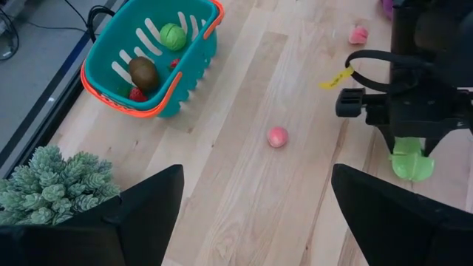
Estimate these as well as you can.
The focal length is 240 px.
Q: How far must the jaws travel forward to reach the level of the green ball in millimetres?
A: 385 millimetres
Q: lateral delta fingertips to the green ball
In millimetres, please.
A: left: 134 millimetres
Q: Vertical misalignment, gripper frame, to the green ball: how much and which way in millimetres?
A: up: 79 millimetres
